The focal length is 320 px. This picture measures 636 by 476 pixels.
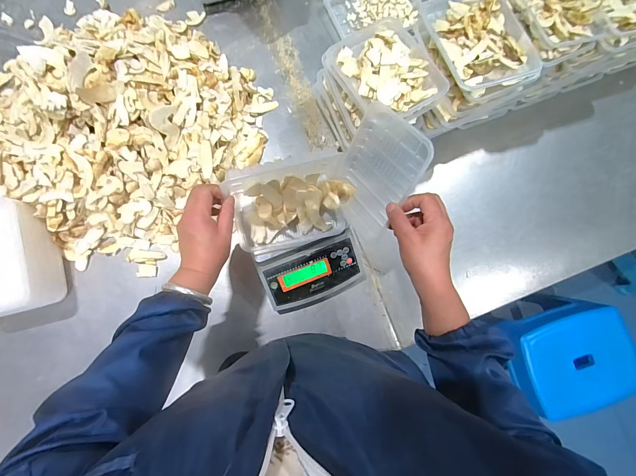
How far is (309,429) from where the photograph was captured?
0.674 feet

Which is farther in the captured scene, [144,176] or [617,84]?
[617,84]

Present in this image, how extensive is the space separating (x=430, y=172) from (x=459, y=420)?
0.58 meters

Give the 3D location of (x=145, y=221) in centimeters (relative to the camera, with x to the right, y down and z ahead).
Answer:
(-33.0, -3.1, 61.0)

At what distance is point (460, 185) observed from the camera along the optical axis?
0.69 metres

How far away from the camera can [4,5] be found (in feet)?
2.29

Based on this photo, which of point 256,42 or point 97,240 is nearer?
point 97,240

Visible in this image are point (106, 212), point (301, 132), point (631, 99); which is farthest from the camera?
point (631, 99)

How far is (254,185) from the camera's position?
0.49 meters

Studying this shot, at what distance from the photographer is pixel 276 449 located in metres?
0.20

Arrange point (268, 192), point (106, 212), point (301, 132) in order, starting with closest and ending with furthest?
point (268, 192), point (106, 212), point (301, 132)

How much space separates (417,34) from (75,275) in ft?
2.52

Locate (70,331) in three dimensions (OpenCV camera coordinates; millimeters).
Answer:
(-460, 173, 589)

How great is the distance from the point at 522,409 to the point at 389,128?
1.249 feet

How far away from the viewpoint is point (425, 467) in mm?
179

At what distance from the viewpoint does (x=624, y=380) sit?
94.5 cm

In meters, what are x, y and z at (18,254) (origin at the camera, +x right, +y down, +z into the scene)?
(-0.478, 0.027, 0.506)

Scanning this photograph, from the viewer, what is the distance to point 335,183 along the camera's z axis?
1.696 ft

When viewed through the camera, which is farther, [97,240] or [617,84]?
[617,84]

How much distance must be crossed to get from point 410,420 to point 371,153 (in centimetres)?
37.9

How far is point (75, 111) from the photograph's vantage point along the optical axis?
1.630 ft

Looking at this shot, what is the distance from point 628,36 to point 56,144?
0.98 meters

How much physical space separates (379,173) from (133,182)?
1.438 feet
